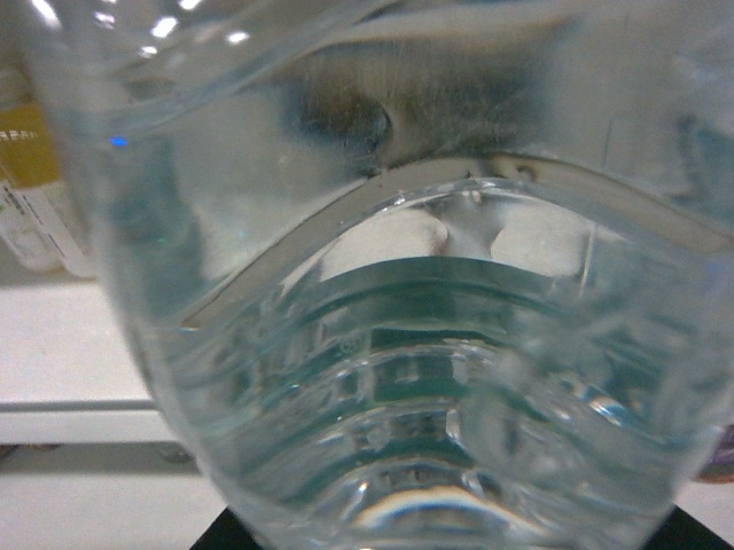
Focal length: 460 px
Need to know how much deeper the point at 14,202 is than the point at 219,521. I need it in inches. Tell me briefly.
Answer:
Looks like 11.8 inches.
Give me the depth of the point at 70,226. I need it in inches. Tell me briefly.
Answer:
Somewhere near 14.2 inches.
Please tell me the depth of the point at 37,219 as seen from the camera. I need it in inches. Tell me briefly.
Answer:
14.8 inches.
